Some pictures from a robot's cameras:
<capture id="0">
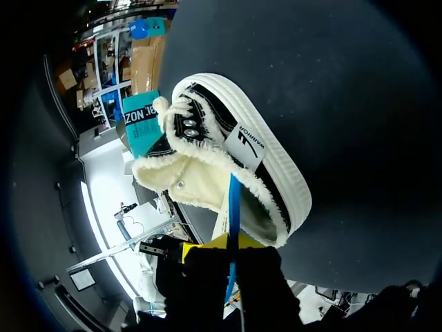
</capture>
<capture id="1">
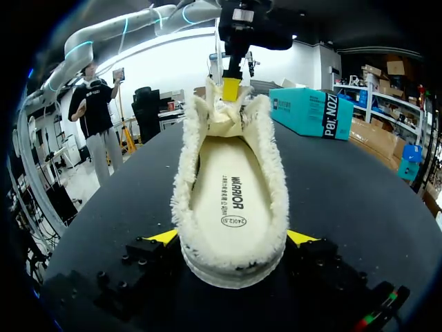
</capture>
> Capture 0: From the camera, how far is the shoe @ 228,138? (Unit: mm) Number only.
115
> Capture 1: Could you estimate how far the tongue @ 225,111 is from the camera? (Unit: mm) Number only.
155
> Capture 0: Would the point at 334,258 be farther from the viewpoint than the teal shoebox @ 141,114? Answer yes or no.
No.
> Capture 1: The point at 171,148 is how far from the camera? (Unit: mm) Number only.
309
